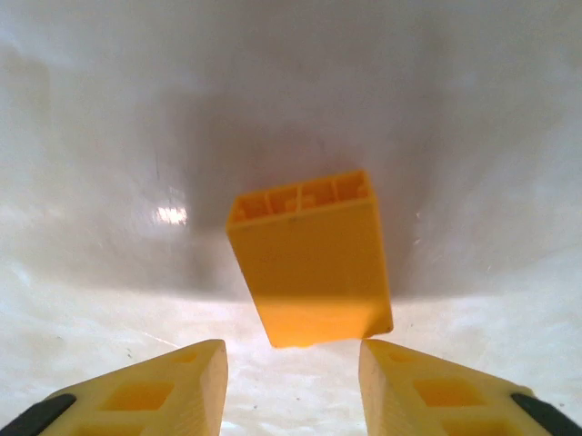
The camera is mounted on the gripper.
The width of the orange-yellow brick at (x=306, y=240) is 1.2 inches.
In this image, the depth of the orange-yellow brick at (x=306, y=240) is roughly 2.9 inches.
